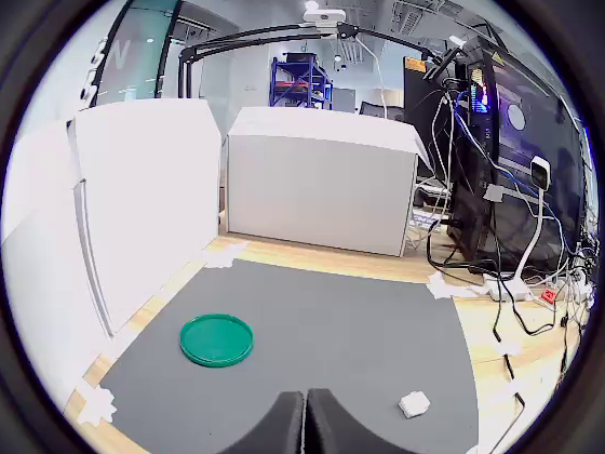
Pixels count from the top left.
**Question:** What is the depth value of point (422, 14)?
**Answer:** Roughly 266.0 centimeters.

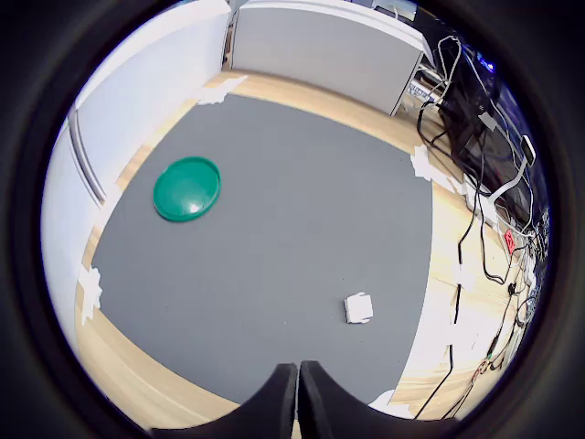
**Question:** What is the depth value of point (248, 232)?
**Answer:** Roughly 25.7 centimeters.

